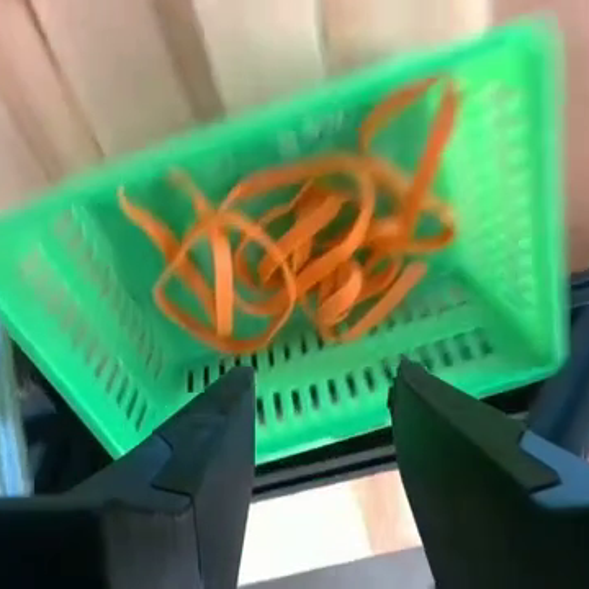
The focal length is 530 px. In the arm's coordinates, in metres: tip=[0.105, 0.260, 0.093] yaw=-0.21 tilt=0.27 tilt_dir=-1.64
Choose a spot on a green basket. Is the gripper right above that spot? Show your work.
Green basket: at (503, 311)
Where the gripper would land: (301, 195)
Offset right in the picture ≈ 0.071 m
Offset up in the picture ≈ -0.036 m
Picture right, in the arm's axes = (cos(yaw), sin(yaw)) = (cos(-0.21), sin(-0.21)) = (0.978, -0.208)
Picture up, in the arm's axes = (-sin(yaw), cos(yaw)) = (0.208, 0.978)
Move = offset right × picture right + offset up × picture up = 0.071 × (0.978, -0.208) + (-0.036) × (0.208, 0.978) = (0.062, -0.050) m
Target = tip + move = (0.105, 0.260) + (0.062, -0.050) = (0.167, 0.210) m
Length of the move = √(0.062² + (-0.050)²) = 0.080 m
Lined up (within 0.02 m)? 0.080 ≥ 0.02, so no
